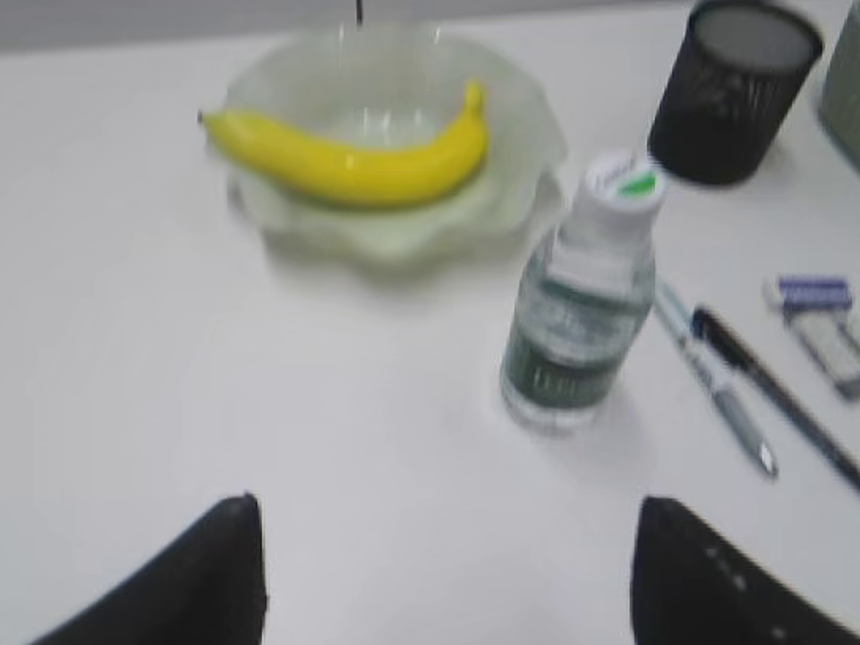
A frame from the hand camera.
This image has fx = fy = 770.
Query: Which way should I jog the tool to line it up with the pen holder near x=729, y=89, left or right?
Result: Right.
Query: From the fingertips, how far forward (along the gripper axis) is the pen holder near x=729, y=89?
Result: 0.386 metres.
